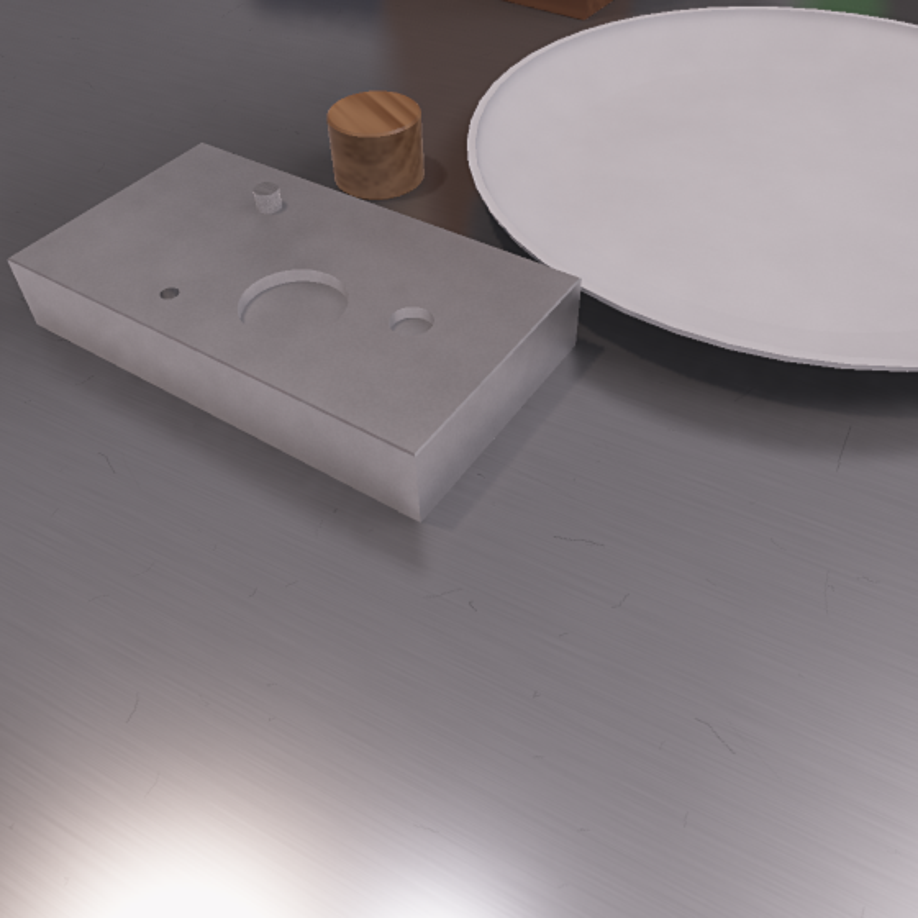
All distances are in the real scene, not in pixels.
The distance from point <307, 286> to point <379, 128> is 0.086 m.
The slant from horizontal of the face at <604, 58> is 24°.
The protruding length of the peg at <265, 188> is 0.007 m.
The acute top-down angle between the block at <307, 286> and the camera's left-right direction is 34°.
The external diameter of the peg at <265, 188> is 0.008 m.
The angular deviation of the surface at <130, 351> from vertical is 0°.
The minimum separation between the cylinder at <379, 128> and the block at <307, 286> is 0.031 m.
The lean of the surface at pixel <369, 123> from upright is 90°.
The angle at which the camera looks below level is 47°.
